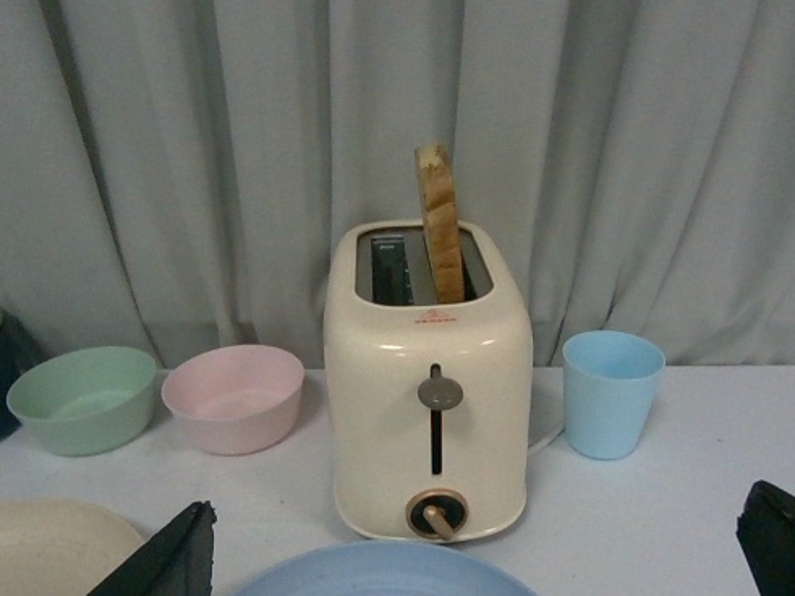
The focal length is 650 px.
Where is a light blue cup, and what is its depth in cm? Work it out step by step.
Location: (604, 410)
Opposite edges: (614, 331), (614, 459)
Size in the image = 459 - 331 = 128 px
Real size ≈ 10.1 cm
Distance from the camera = focal length * real size / size in the image = 650 * 10.1 / 128 = 51.3 cm
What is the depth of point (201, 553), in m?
0.09
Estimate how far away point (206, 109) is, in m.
0.49
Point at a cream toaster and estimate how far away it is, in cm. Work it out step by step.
Location: (428, 378)
Opposite edges: (327, 380), (530, 380)
Size in the image = 530 - 327 = 203 px
Real size ≈ 12.0 cm
Distance from the camera = focal length * real size / size in the image = 650 * 12.0 / 203 = 38.4 cm
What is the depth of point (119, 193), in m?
0.53
